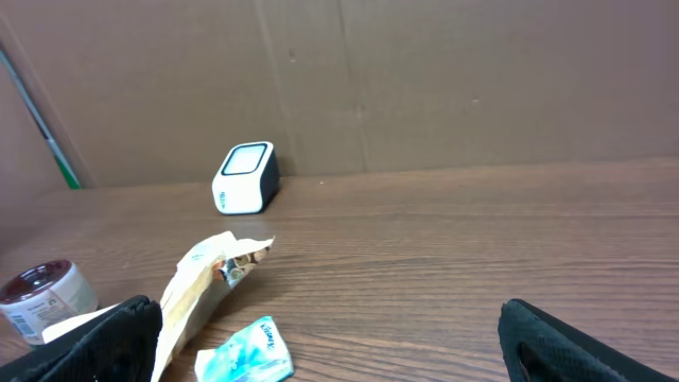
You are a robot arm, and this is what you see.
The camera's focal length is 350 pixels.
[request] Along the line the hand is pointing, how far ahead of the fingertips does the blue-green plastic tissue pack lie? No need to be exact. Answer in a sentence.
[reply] The blue-green plastic tissue pack lies ahead of the gripper tips, along the gripper axis, by 13 cm.
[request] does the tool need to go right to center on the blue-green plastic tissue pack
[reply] No
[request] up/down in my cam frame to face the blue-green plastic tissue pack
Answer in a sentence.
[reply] For the fingers to point right at the blue-green plastic tissue pack, the wrist-cam view says move down.
